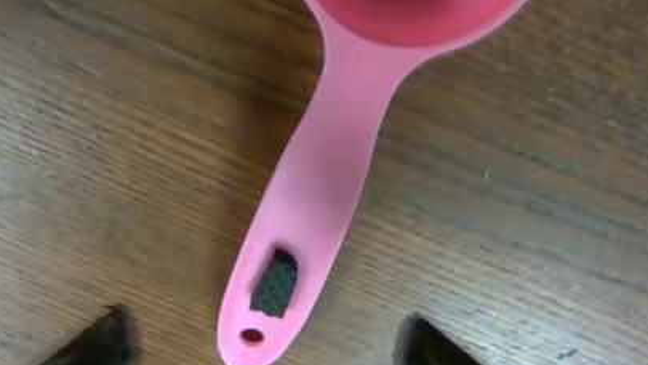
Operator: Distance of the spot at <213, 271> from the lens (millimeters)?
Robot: 136 mm
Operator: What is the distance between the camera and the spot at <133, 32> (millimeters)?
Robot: 113 mm
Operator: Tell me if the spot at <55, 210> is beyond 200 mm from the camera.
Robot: No
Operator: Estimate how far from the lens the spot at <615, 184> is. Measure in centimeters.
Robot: 12.8 cm
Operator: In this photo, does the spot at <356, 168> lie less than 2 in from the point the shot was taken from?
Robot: No
